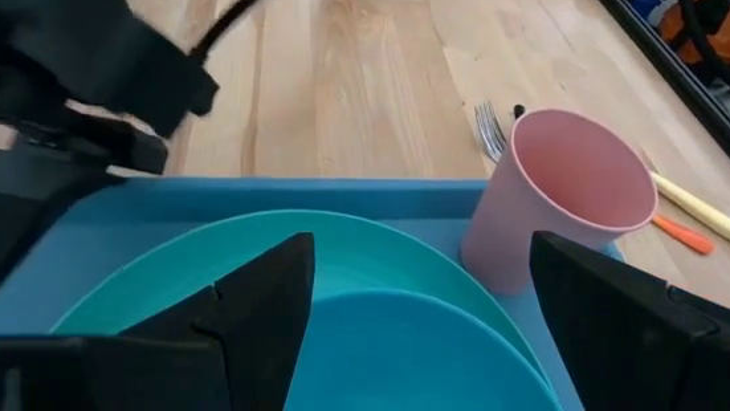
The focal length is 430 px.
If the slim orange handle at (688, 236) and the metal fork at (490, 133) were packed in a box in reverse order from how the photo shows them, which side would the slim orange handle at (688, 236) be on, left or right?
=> left
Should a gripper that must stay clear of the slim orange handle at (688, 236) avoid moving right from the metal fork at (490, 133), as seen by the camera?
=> yes
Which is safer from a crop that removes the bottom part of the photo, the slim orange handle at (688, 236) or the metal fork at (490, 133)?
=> the metal fork
